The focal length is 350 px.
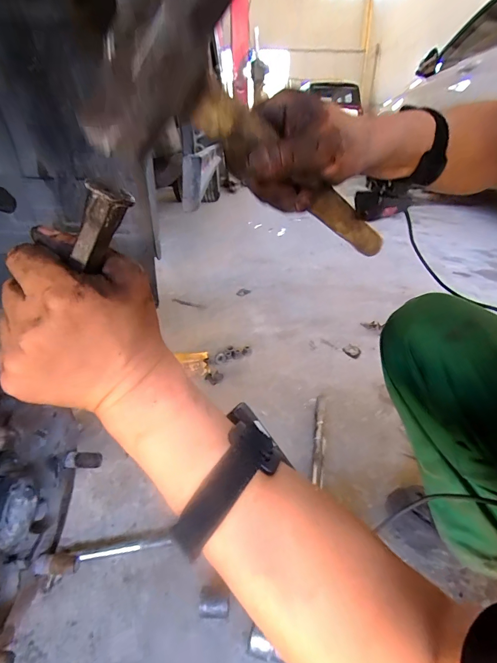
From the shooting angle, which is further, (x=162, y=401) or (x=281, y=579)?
(x=162, y=401)

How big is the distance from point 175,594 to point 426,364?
0.469m

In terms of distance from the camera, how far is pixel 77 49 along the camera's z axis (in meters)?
0.430

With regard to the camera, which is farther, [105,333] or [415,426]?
[415,426]

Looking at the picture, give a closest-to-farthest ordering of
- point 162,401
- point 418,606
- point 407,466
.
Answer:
point 418,606
point 162,401
point 407,466

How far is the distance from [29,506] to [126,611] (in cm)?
35.0

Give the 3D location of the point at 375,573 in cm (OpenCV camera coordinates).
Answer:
(6.4, 12.1, 18.5)

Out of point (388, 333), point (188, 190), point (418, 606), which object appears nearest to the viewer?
point (418, 606)

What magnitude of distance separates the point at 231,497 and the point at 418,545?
48.9cm

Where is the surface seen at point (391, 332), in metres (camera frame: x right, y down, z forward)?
(0.168, -0.001, 0.407)

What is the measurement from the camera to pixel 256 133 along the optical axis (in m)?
0.215

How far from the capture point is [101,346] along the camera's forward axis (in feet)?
0.667

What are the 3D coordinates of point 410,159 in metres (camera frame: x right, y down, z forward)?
(0.149, -0.158, 0.304)

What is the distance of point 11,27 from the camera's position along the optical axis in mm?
415

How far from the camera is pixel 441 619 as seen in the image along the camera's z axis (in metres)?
0.173

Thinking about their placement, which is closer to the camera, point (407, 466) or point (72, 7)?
point (72, 7)

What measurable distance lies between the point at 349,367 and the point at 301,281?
0.679 m

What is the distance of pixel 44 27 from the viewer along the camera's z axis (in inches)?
16.43

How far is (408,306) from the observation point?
417mm

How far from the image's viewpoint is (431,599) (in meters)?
0.185

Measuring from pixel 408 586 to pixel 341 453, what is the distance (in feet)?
1.844

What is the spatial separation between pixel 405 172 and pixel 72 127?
1.582ft

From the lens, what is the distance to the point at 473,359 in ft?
1.165
